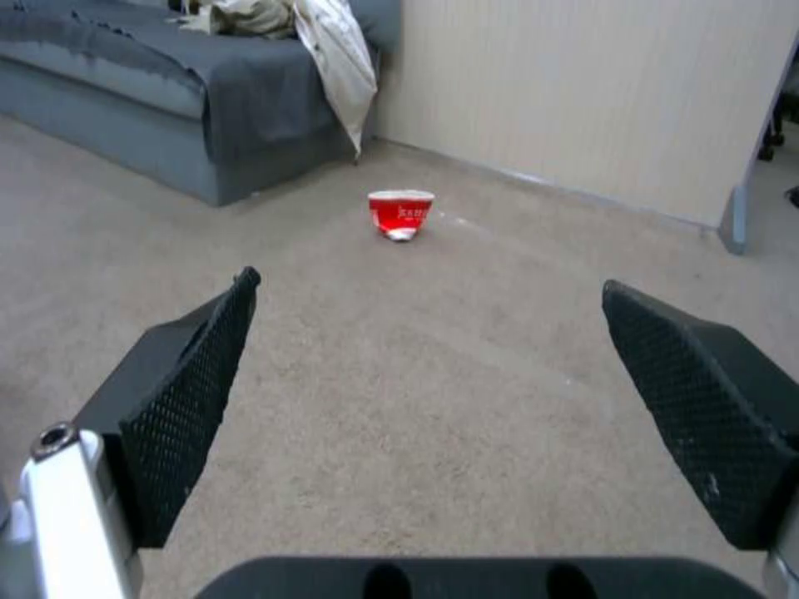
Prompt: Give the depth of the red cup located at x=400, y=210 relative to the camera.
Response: The z-distance from the camera to the red cup located at x=400, y=210 is 95.1cm.

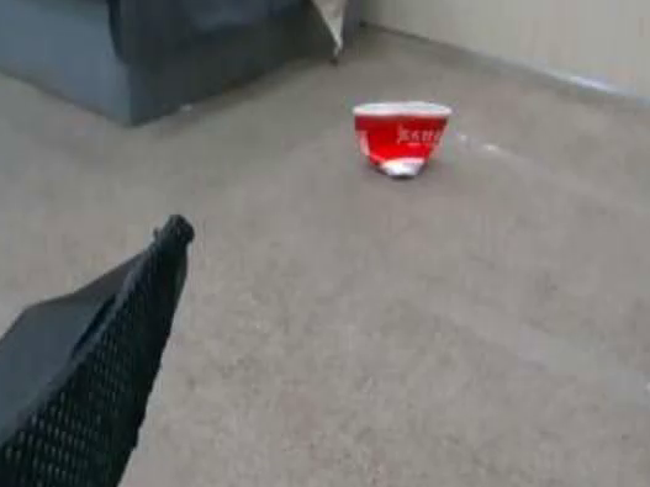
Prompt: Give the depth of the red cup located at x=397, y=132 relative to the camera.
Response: The z-distance from the camera to the red cup located at x=397, y=132 is 94.9cm.

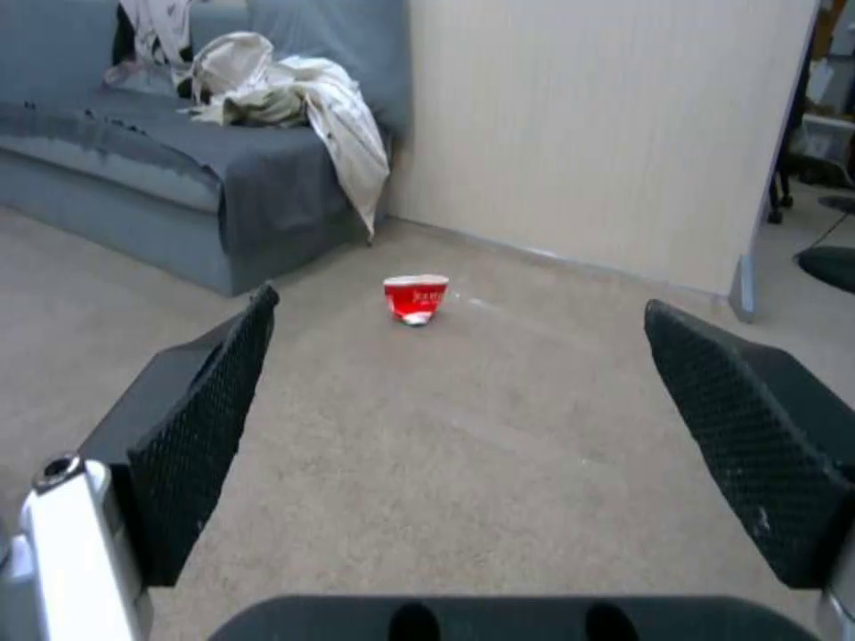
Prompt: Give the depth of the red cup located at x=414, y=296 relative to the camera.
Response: The z-distance from the camera to the red cup located at x=414, y=296 is 103.0cm.

